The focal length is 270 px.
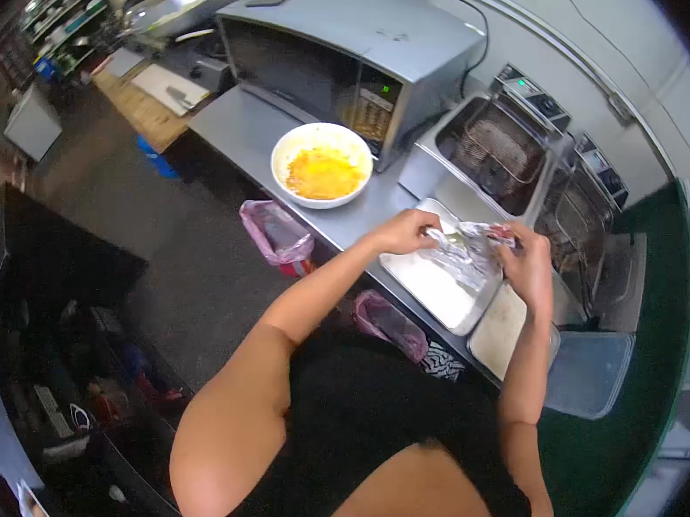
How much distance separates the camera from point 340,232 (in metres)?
0.575

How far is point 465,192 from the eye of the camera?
23.08 inches

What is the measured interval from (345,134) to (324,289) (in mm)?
374

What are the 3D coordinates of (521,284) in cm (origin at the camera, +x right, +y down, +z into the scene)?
(21.5, 3.1, 27.5)

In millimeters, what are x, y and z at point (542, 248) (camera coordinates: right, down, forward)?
(241, -14, 264)

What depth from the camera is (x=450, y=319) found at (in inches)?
20.31

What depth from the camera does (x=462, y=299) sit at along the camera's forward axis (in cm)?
53.9

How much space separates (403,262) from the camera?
519mm

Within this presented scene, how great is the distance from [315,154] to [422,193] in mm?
263

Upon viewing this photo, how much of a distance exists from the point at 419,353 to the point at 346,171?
0.511 m

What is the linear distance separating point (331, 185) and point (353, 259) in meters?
0.260

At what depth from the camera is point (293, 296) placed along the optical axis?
354 millimetres

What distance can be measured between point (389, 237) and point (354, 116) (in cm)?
29.0

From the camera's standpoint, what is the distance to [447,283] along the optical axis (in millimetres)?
542

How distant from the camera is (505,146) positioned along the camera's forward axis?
21.83 inches

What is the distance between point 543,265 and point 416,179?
39.4cm

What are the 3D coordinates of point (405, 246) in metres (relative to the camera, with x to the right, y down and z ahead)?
(0.089, -0.017, 0.394)

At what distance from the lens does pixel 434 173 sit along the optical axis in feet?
1.945
